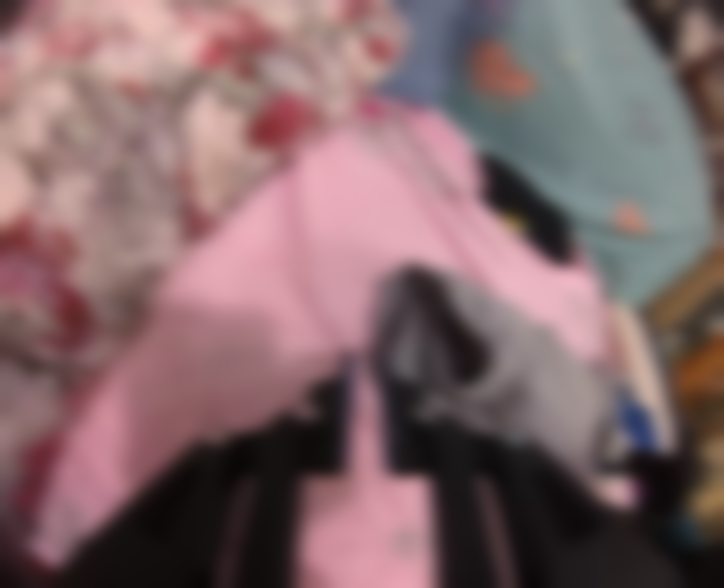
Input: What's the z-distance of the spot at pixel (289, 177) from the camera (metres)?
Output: 0.256 meters
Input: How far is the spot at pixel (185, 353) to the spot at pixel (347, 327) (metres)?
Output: 0.115 meters
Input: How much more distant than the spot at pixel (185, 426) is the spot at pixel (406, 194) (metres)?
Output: 0.237 meters
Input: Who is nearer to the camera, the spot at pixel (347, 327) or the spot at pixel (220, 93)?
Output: The spot at pixel (220, 93)
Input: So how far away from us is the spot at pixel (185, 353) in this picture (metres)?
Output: 0.137 meters
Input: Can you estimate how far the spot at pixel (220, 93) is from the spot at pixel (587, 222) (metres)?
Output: 0.889 meters
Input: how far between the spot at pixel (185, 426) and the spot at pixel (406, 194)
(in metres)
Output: 0.339 meters
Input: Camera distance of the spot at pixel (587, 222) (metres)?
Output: 0.627 meters
